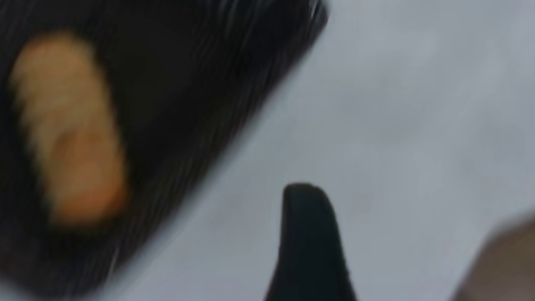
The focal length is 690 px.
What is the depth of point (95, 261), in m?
0.41
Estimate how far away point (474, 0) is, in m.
0.62
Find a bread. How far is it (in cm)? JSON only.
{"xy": [57, 77], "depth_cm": 50.0}
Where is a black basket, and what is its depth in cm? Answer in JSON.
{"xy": [195, 22], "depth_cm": 58.5}
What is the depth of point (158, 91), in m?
0.56
